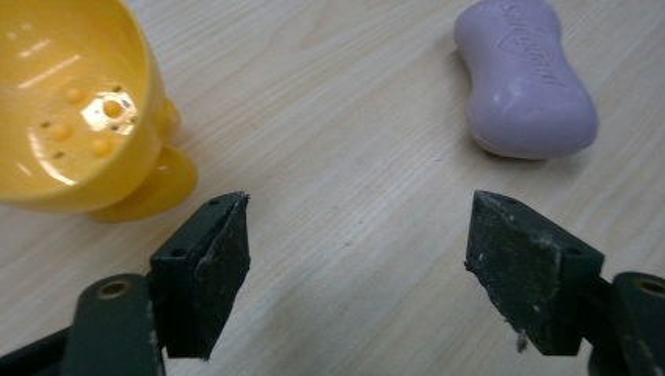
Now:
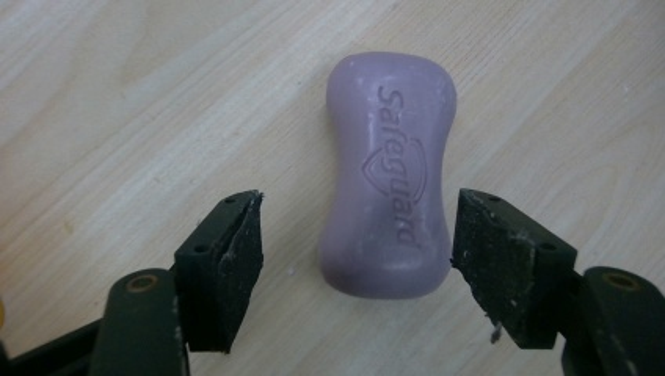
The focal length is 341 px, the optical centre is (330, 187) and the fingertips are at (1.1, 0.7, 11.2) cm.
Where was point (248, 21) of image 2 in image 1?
[398, 11]
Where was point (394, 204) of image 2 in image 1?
[533, 62]
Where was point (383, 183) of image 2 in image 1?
[519, 51]
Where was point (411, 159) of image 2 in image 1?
[537, 37]
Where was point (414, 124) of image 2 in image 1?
[533, 19]
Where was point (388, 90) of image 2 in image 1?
[506, 5]
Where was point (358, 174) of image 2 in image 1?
[496, 51]
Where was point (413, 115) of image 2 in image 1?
[530, 15]
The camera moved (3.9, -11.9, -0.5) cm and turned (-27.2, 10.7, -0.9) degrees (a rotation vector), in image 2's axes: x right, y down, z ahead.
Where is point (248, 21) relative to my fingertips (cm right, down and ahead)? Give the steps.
Same point in image 1: (398, 11)
Lens distortion: small
Without the rotation = (398, 11) rotated by (27.2, -10.7, 0.9) degrees = (356, -278)
Shift in y = -278 − 21 = -299 px
Pixels from centre = -278 − 187 = -465 px
Depth = (focal length × move down − pixels from centre × move ahead) / shift = (341 × (-11.9) − (-465) × (-0.5)) / (-299) = (-4057.9 − 232.5) / (-299) = -4290.4 / (-299) = 14.3 cm
Right of the camera = (x − centre x) × depth / focal length = (248 − 330) × 14.3 / 341 = -3.4 cm
Down from the camera = (y − centre y) × depth / focal length = (21 − 187) × 14.3 / 341 = -7.0 cm
Offset = (right, down, depth) − fingertips = (-3.4, -7.0, 14.3) − (1.1, 0.7, 11.2) = (-4.5, -7.7, 3.1) cm
Between the fingers? no
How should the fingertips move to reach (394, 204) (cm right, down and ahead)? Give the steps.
Same point in image 1: (533, 62)
Lens distortion: small
Without the rotation = (533, 62) rotated by (27.2, -10.7, 0.9) degrees = (510, -147)
Shift in y = -147 − 204 = -351 px
Pixels from centre = -147 − 187 = -334 px
Depth = (focal length × move down − pixels from centre × move ahead) / shift = (341 × (-11.9) − (-334) × (-0.5)) / (-351) = (-4057.9 − 167) / (-351) = -4224.9 / (-351) = 12.0 cm
Right of the camera = (x − centre x) × depth / focal length = (394 − 330) × 12.0 / 341 = 2.3 cm
Down from the camera = (y − centre y) × depth / focal length = (204 − 187) × 12.0 / 341 = 0.6 cm
Offset = (right, down, depth) − fingertips = (2.3, 0.6, 12.0) − (1.1, 0.7, 11.2) = (1.2, -0.1, 0.8) cm
Between the fingers? maybe
